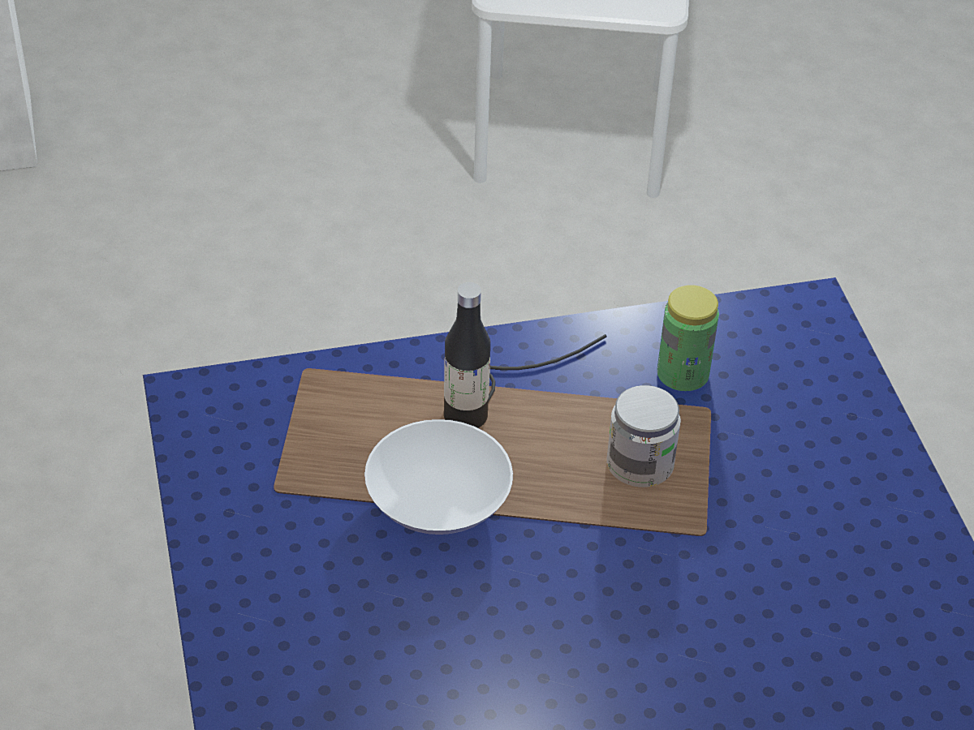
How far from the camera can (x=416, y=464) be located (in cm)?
251.8

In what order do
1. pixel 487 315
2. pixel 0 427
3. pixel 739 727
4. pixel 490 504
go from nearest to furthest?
pixel 739 727 < pixel 490 504 < pixel 0 427 < pixel 487 315

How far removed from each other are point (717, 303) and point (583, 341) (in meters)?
0.230

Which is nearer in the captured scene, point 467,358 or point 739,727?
point 739,727

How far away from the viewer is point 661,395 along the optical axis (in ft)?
8.137

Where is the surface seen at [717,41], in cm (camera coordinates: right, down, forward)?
(55.2, -77.5, 459.2)

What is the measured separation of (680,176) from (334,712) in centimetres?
222.6

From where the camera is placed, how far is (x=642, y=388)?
248.9cm

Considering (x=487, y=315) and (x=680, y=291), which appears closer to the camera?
(x=680, y=291)

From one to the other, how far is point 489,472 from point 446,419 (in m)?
0.123

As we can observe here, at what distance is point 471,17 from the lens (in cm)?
463.5

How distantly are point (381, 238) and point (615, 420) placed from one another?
5.486 feet

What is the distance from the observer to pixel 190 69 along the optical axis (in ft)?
14.625

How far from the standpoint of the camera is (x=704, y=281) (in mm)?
3993

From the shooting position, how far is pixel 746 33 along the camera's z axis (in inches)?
181.84

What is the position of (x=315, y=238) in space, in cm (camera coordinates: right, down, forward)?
(-36.3, -26.7, 405.4)

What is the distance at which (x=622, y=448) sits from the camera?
2471 mm

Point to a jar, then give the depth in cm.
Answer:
(687, 338), 256.5 cm
